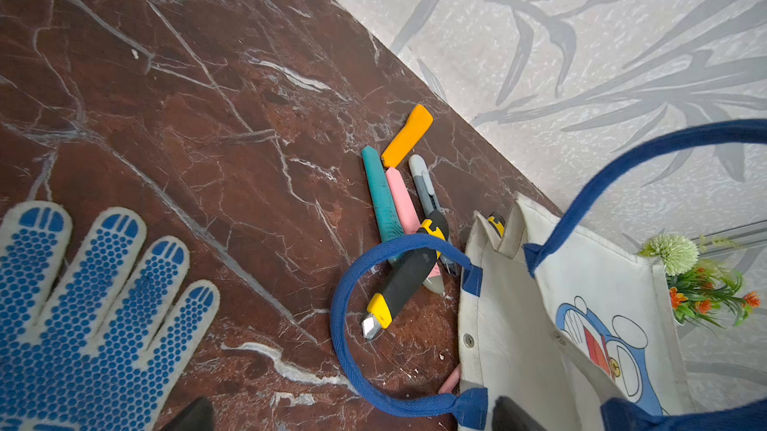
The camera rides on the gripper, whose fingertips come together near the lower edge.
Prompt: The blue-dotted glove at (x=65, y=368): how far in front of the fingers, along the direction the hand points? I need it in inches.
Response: 2.2 inches.

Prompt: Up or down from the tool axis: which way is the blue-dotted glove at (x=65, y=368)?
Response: Down.

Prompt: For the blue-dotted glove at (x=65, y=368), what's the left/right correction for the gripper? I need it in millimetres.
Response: Left 165 millimetres.

